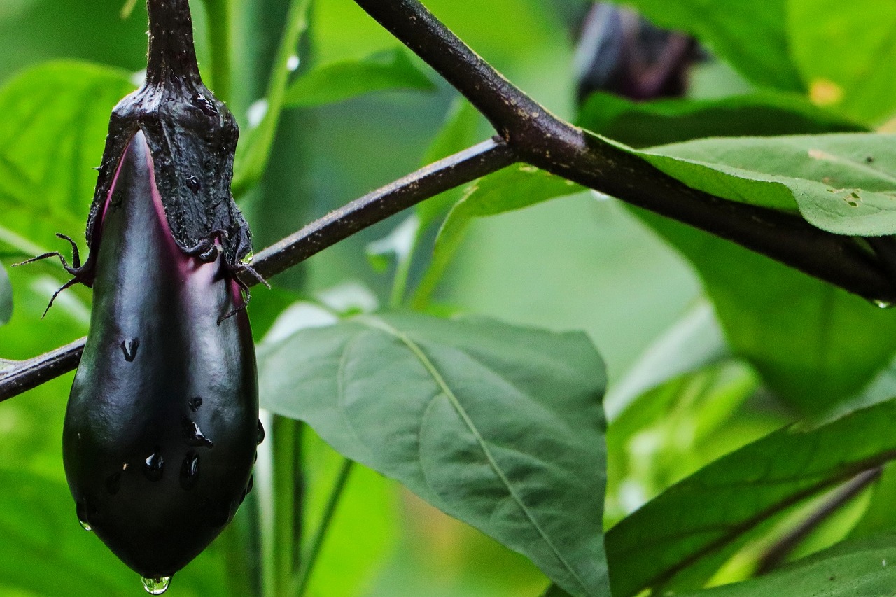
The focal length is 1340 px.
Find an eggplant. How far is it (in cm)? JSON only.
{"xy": [159, 387], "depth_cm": 24.8}
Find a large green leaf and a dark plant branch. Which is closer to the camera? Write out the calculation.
Large green leaf: at (464, 425), depth: about 32.6 cm
Dark plant branch: at (383, 204), depth: about 28.3 cm
Depths: 28.3 < 32.6
Answer: dark plant branch
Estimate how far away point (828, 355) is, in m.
0.484
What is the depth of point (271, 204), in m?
0.485
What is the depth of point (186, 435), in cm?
24.8
